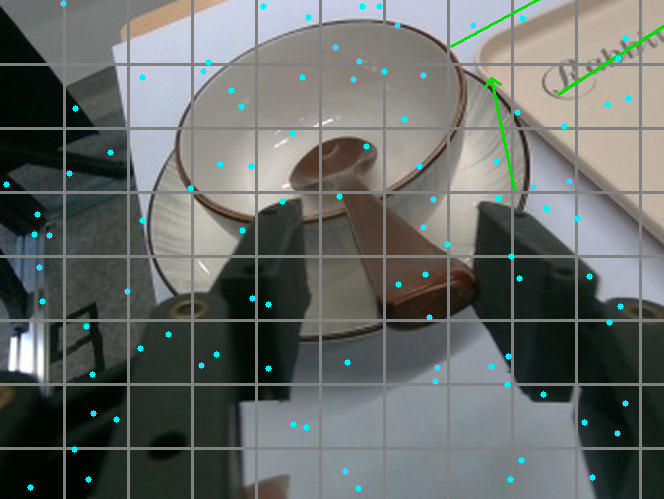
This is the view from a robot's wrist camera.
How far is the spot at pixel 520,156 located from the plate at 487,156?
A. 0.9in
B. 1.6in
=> A.
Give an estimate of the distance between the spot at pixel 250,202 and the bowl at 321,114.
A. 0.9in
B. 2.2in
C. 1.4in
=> B.
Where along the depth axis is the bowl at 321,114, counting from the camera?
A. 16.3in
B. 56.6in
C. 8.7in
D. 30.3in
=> C.
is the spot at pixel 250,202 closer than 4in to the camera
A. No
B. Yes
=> A.
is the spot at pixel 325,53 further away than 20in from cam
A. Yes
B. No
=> B.
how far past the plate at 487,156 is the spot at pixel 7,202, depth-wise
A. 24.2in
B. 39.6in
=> B.
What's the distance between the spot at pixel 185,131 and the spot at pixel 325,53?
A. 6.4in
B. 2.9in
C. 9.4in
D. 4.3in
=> B.
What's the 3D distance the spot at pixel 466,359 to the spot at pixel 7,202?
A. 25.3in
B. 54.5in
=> B.
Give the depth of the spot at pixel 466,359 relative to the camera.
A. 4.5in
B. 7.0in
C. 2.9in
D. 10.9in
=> B.
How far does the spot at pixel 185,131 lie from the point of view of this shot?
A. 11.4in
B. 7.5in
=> B.
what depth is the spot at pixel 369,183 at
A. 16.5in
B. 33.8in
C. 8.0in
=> C.
